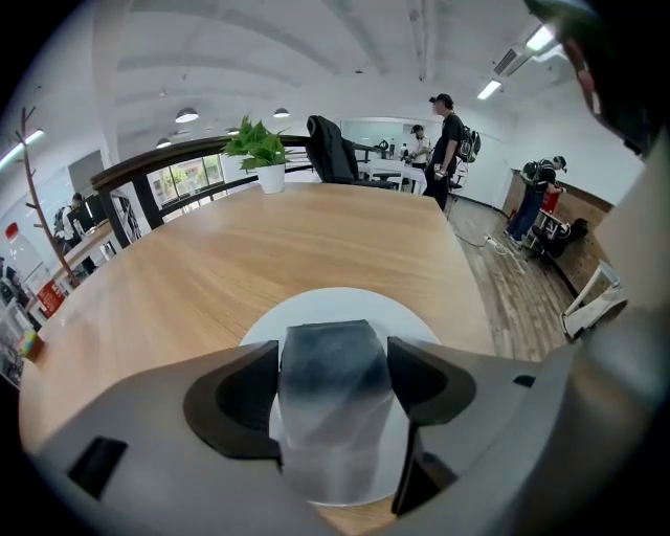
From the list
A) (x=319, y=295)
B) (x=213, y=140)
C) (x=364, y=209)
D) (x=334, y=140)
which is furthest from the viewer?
(x=334, y=140)

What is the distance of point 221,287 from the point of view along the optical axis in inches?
6.84

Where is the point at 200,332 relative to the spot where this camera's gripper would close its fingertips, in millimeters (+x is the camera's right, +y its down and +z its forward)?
(-140, 13, 14)

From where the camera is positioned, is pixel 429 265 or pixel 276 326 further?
pixel 429 265

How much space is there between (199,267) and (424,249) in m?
0.360

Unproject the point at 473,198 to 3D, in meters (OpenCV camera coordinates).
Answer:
(4.464, -2.149, 3.808)

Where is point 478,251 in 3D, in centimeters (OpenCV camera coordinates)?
(204.1, -19.9, 174.6)

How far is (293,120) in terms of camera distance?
455.3 centimetres

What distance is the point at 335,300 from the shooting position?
0.484 feet

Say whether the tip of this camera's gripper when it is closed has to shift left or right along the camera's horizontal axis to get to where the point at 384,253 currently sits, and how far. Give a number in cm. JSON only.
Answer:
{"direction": "right", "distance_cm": 6.9}

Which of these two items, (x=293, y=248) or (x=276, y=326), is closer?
(x=276, y=326)

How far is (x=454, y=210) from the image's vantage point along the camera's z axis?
309.2 centimetres

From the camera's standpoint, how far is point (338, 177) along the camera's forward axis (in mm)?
1074

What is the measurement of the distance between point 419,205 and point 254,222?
44.9 cm

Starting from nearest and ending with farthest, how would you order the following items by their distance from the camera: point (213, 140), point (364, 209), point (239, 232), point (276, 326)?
1. point (276, 326)
2. point (239, 232)
3. point (364, 209)
4. point (213, 140)

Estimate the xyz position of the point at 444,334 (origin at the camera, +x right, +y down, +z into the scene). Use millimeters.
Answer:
(105, 64, 124)

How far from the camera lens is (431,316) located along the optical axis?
141 millimetres

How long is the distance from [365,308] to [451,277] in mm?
137

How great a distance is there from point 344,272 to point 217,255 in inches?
8.29

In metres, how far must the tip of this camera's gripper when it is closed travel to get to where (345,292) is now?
0.051

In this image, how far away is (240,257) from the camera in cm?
22.4

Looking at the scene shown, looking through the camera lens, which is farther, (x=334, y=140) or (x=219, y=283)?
(x=334, y=140)

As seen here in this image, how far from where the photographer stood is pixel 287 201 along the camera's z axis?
441mm

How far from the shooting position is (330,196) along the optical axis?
476mm

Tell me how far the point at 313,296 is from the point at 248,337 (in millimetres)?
68

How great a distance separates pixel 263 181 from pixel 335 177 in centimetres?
71.3
